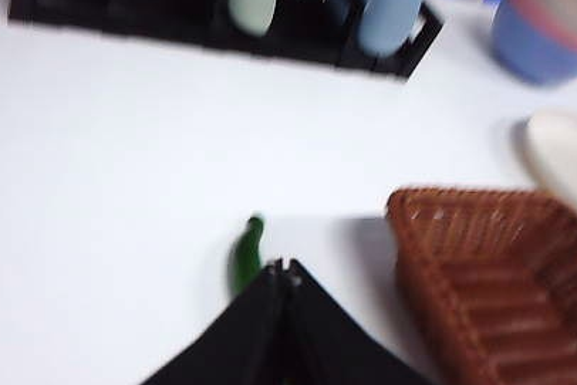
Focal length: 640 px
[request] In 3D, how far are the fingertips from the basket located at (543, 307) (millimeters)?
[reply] 420 millimeters
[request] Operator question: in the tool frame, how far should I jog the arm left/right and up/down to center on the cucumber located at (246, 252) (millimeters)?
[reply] 24 millimeters left; 137 millimeters down
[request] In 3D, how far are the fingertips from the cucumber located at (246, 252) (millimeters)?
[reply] 292 millimeters
